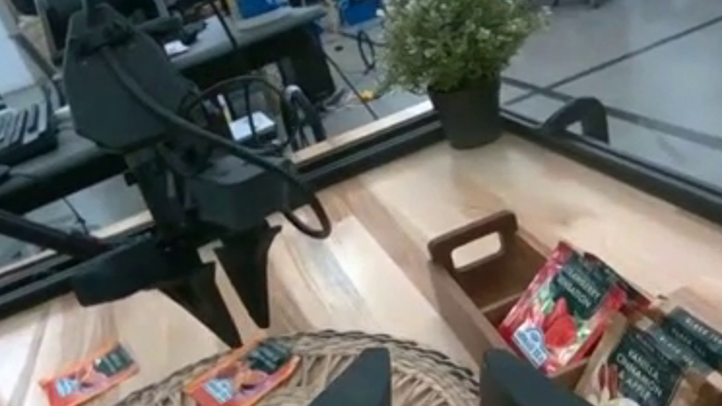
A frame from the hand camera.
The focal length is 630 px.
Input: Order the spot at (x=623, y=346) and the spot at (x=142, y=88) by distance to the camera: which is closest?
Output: The spot at (x=623, y=346)
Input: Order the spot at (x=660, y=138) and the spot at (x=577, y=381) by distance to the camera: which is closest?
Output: The spot at (x=577, y=381)
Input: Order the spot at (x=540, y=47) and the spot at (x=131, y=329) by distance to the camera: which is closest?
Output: The spot at (x=131, y=329)
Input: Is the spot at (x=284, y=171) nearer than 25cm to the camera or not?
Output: No
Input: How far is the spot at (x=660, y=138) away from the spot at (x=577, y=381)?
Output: 251.8cm
